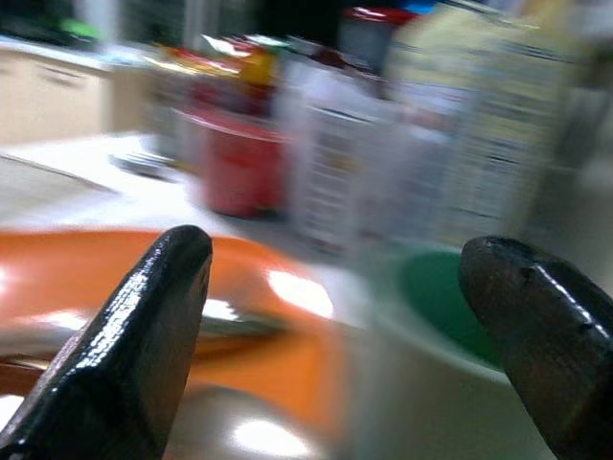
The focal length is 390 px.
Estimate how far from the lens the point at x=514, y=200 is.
around 0.274 meters
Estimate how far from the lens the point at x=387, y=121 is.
around 0.253 meters
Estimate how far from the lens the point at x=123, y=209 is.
around 0.322 meters
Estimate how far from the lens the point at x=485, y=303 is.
around 0.093 meters
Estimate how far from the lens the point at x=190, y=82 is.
around 0.430 meters
